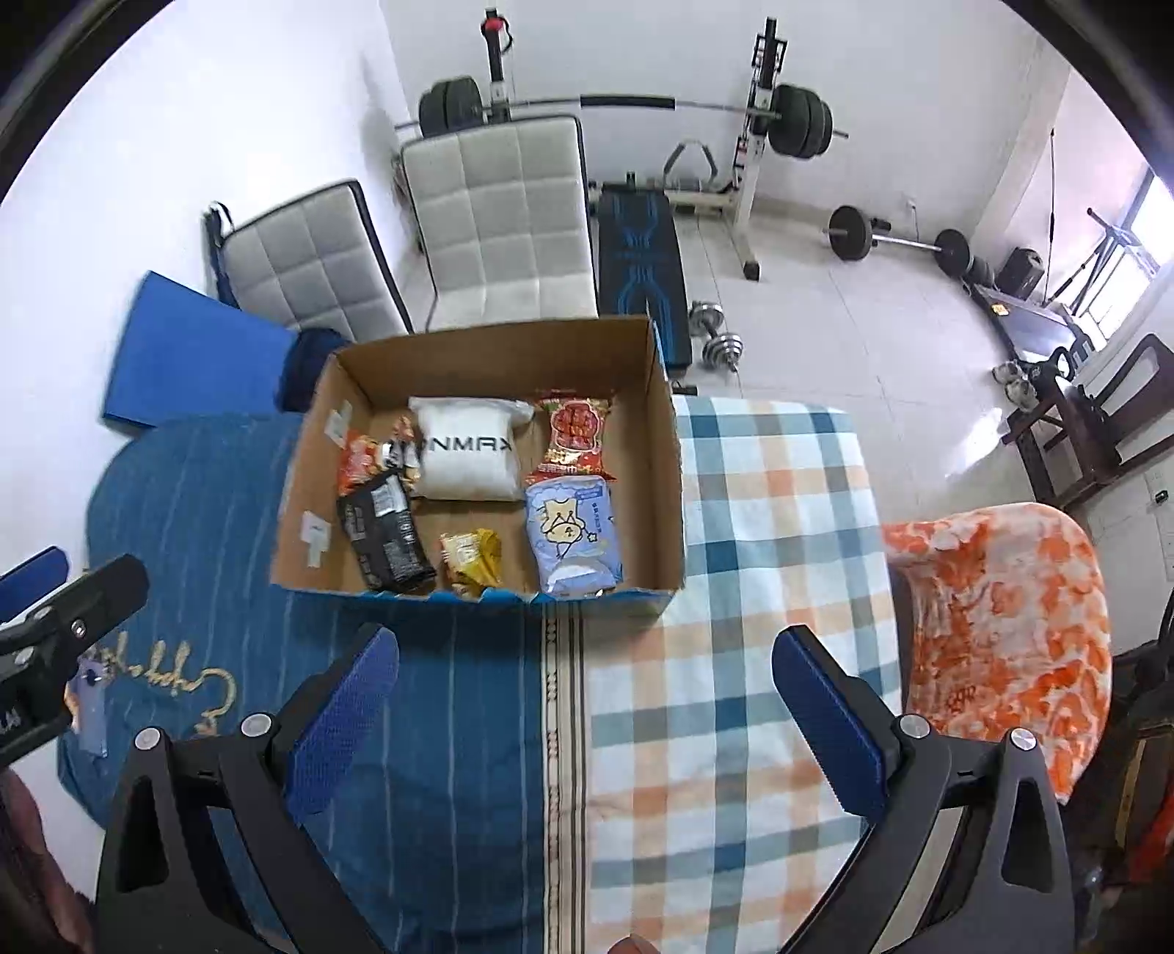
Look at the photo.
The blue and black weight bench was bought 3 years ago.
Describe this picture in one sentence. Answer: An open cardboard box of small packets sits on a surface covered with blue and checked cloth, with chairs and weightlifting equipment in the room behind it and gripper jaws in the foreground.
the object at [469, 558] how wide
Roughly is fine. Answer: 5 centimetres
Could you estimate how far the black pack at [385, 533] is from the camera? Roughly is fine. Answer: 40 centimetres
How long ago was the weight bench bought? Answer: 3 years ago
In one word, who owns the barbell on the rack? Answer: Unknown
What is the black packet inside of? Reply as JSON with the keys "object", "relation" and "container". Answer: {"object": "black packet", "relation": "in", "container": "cardboard box"}
